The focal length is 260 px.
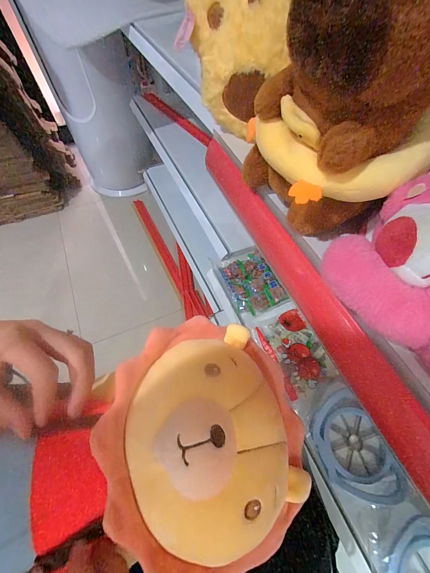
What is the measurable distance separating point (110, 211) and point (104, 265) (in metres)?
0.297

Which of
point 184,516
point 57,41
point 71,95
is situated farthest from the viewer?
point 71,95

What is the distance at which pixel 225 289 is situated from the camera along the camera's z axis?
60.3cm

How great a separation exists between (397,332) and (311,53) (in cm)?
20.8

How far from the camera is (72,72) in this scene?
0.913 meters

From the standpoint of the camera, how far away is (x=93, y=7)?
713 mm

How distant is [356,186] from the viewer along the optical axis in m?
0.205

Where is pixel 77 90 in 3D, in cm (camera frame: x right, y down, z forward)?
(-51.9, -74.0, 96.6)

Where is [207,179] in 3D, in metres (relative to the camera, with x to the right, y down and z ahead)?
(-0.023, -0.334, 0.798)

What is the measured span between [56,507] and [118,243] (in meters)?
1.415

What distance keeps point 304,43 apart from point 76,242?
4.665 feet

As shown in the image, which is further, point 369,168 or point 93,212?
point 93,212

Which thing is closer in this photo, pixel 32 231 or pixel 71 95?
pixel 71 95

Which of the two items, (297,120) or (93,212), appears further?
(93,212)

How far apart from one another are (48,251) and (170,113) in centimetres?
90.0

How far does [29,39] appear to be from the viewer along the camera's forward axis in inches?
34.09

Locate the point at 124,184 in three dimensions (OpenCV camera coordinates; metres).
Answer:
(-0.467, -0.523, 1.317)

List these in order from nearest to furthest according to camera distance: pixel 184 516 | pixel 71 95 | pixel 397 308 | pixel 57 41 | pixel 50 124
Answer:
pixel 184 516
pixel 397 308
pixel 57 41
pixel 71 95
pixel 50 124

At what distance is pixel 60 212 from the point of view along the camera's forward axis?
130.9 centimetres

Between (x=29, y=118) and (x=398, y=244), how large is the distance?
146.9 centimetres

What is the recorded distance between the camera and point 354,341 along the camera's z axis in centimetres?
23.8

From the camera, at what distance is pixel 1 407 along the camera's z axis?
19.1 centimetres

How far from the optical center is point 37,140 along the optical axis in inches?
45.53
